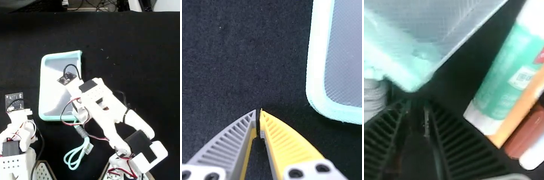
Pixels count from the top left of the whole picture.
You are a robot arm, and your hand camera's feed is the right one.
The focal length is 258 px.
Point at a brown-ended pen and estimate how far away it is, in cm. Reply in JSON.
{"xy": [530, 135], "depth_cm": 13.7}
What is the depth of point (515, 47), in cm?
10.6
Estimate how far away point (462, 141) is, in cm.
10.0
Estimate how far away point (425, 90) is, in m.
0.142
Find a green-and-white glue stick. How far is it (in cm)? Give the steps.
Position in the image: (513, 69)
Edge pixels: (505, 40), (542, 66)
Span in the image = √((542 - 505)² + (66 - 40)²) = 45 px
Actual span ≈ 1.8 cm
Depth = focal length · actual span / span in the image = 258 · 1.8 / 45 = 10.3 cm
